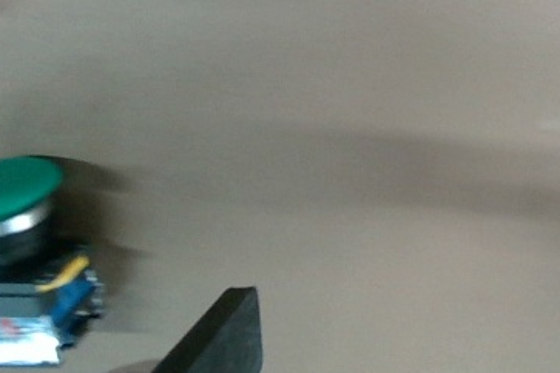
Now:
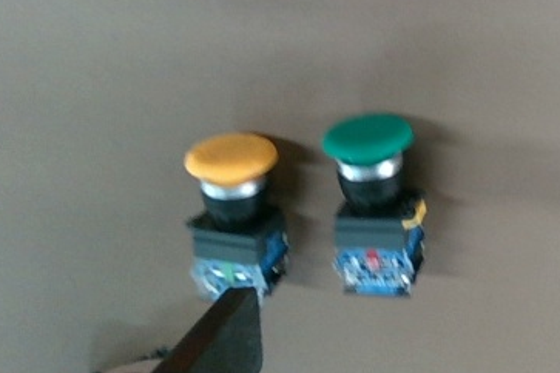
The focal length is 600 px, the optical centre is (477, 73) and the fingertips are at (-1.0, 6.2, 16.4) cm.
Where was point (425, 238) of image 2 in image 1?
[100, 293]
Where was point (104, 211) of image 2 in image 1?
out of view
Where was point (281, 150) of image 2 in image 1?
out of view
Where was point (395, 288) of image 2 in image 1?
[40, 359]
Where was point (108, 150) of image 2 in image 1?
out of view
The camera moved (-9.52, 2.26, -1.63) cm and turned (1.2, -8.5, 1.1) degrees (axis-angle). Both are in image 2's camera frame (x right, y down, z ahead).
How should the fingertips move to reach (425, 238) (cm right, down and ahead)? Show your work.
Match in image 1: (100, 293)
Lens distortion: small
Corrected for the turn = (100, 293) rotated by (-1.2, 8.5, -1.1) degrees = (216, 296)
Parallax in x = 216 − 425 = -209 px
Pixels from centre = 216 − 477 = -261 px
Depth = (focal length × move right − pixels from centre × move ahead) ÷ parallax = (600 × (-9.52) − (-261) × (-1.63)) ÷ (-209) = (-5712 − 425.43) ÷ (-209) = -6137.43 ÷ (-209) = 29.4 cm
Right of the camera = (x − centre x) × depth ÷ focal length = (425 − 477) × 29.4 ÷ 600 = -2.5 cm
Down from the camera = (y − centre y) × depth ÷ focal length = (238 − 73) × 29.4 ÷ 600 = 8.1 cm
From the fingertips = (right, down, depth) − fingertips = (-2.5, 8.1, 29.4) − (-1.0, 6.2, 16.4) = (-1.5, 1.9, 13.0) cm
Between the fingers? no
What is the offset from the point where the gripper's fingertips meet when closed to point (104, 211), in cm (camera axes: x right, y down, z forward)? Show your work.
Match in image 1: out of view, so can't triangulate
Estimated depth ≈ 31.6 cm
Right of the camera ≈ -19.9 cm
Down from the camera ≈ 7.4 cm
From the fingertips = (right, down, depth) − fingertips = (-19.9, 7.4, 31.6) − (-1.0, 6.2, 16.4) = (-18.9, 1.2, 15.2) cm
Between the fingers? no
